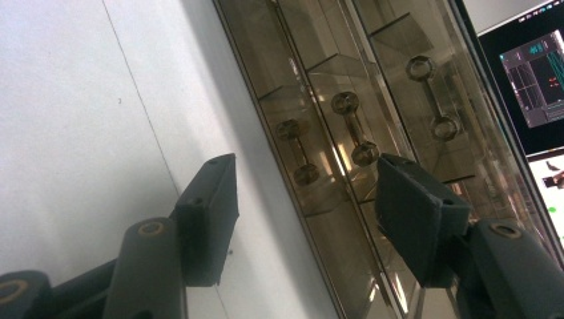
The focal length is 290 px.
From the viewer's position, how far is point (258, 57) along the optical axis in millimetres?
155

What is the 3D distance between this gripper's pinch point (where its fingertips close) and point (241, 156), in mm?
43

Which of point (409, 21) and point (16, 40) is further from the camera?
point (409, 21)

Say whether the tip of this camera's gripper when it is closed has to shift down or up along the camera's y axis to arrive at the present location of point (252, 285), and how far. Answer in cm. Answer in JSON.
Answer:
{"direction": "down", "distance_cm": 4.9}

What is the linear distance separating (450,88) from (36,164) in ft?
0.461

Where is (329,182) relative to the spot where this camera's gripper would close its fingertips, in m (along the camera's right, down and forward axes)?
(0.016, 0.006, 0.037)

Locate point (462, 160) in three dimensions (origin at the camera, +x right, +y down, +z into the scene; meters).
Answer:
(0.073, 0.001, 0.116)

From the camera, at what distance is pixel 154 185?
4.13 inches

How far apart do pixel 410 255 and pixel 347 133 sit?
7.0cm

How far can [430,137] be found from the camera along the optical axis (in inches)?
4.70

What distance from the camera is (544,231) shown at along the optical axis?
0.096 meters

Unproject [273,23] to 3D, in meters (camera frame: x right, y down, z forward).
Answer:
(-0.004, -0.069, 0.147)

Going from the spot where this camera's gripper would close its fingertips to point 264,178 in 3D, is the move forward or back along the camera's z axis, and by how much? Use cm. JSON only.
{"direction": "forward", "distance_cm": 4.0}

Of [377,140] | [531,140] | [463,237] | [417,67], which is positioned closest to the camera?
[463,237]

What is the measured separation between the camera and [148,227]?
0.214 ft

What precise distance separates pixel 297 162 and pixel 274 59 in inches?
2.20

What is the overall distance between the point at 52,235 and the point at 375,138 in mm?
122

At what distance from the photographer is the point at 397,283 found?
0.135 m

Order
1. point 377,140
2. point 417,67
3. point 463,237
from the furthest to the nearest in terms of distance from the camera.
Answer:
1. point 377,140
2. point 417,67
3. point 463,237

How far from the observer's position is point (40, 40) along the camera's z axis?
0.294ft

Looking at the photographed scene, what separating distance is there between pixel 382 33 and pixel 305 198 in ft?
0.291

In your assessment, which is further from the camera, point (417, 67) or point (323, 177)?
point (323, 177)

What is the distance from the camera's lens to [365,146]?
0.131 m

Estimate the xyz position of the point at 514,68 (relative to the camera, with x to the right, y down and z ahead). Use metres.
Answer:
(0.953, -0.371, 1.176)

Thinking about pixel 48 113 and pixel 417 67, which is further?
pixel 417 67

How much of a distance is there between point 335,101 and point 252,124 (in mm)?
49

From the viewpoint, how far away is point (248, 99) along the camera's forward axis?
16.1cm
